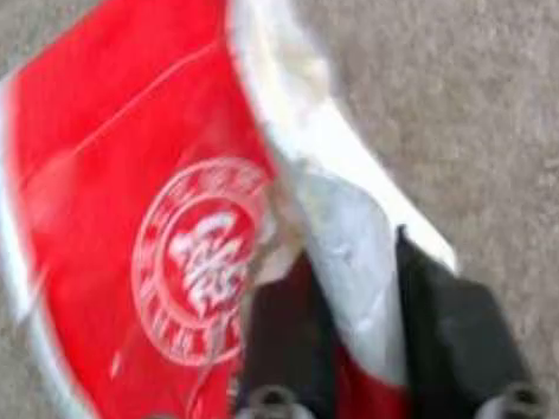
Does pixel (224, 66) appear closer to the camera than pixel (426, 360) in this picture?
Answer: no
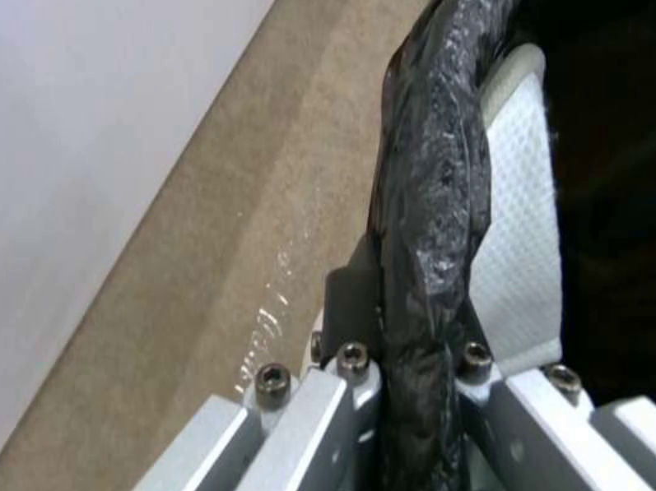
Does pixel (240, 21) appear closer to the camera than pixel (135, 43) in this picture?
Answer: no
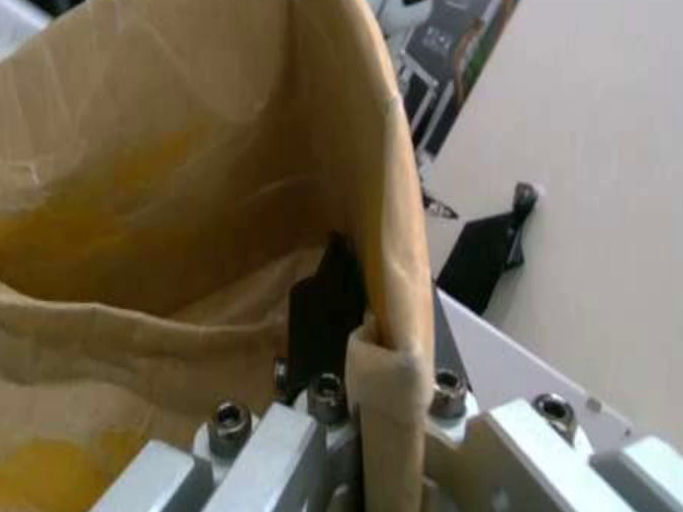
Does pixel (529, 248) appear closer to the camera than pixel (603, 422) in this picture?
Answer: no
